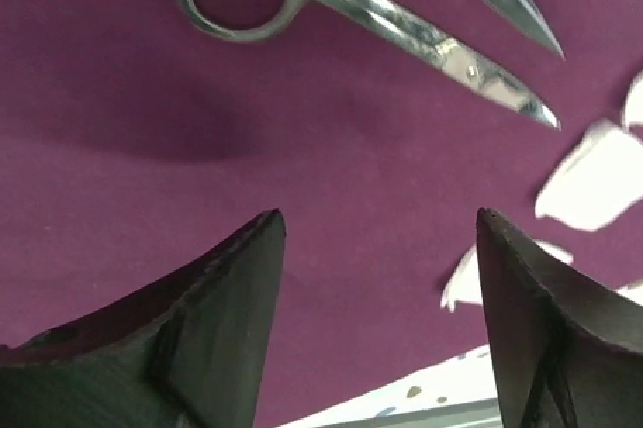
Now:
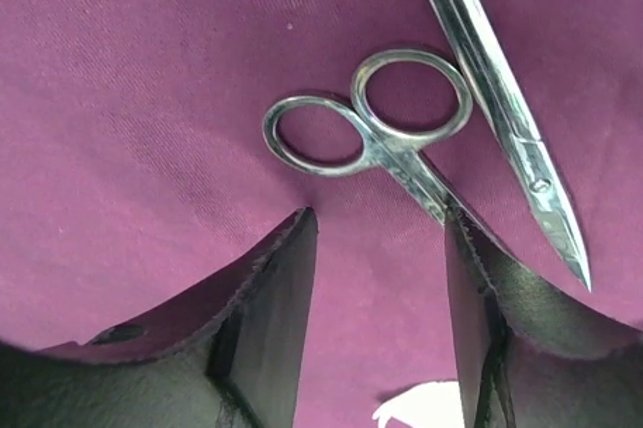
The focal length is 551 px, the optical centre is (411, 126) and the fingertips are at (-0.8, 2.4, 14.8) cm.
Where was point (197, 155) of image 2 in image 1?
[135, 72]
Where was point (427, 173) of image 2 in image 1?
out of view
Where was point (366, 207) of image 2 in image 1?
[320, 59]
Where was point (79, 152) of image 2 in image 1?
[18, 120]
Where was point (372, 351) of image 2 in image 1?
[404, 226]
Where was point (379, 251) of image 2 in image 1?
[357, 106]
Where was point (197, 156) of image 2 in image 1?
[135, 74]
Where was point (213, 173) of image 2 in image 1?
[157, 90]
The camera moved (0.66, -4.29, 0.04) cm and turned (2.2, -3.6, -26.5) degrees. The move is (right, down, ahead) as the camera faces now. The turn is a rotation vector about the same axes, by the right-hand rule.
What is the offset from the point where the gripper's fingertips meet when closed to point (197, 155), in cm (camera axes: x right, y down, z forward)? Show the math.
Same point in image 1: (135, 72)
Lens distortion: small
With the camera's turn undone = (135, 72) rotated by (-2.2, 3.6, 26.5) degrees = (224, -12)
Shift in y = -12 − 155 = -167 px
Pixels from centre = -12 − 126 = -138 px
Depth = (focal length × move down − pixels from centre × move ahead) / shift = (551 × (-4.29) − (-138) × 0.04) / (-167) = (-2363.79 − (-5.52)) / (-167) = -2358.27 / (-167) = 14.1 cm
Right of the camera = (x − centre x) × depth / focal length = (197 − 411) × 14.1 / 551 = -5.5 cm
Down from the camera = (y − centre y) × depth / focal length = (155 − 126) × 14.1 / 551 = 0.7 cm
Offset = (right, down, depth) − fingertips = (-5.5, 0.7, 14.1) − (-0.8, 2.4, 14.8) = (-4.7, -1.7, -0.7) cm
Between the fingers? maybe
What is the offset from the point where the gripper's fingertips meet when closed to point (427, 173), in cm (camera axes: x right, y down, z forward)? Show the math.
Same point in image 1: out of view, so can't triangulate
Estimated depth ≈ 14.1 cm
Right of the camera = (x − centre x) × depth / focal length = (427 − 411) × 14.1 / 551 = 0.4 cm
Down from the camera = (y − centre y) × depth / focal length = (173 − 126) × 14.1 / 551 = 1.2 cm
Offset = (right, down, depth) − fingertips = (0.4, 1.2, 14.1) − (-0.8, 2.4, 14.8) = (1.2, -1.2, -0.7) cm
Between the fingers? maybe
